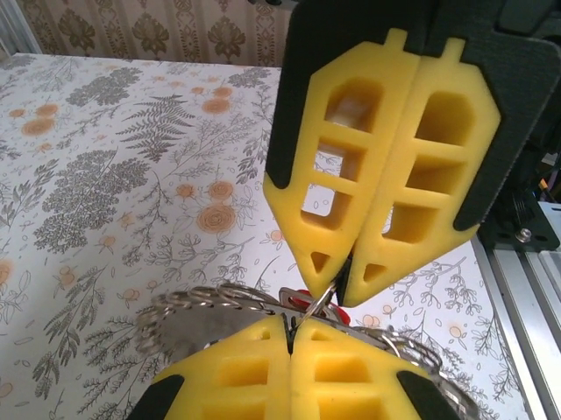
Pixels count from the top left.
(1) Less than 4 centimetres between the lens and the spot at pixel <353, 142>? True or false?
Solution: false
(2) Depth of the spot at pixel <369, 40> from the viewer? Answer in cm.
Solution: 6.8 centimetres
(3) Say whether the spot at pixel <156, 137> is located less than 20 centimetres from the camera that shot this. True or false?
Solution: false
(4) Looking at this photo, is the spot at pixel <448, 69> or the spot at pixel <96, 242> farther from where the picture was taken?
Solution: the spot at pixel <96, 242>
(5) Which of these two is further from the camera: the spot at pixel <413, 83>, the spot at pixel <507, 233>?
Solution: the spot at pixel <507, 233>
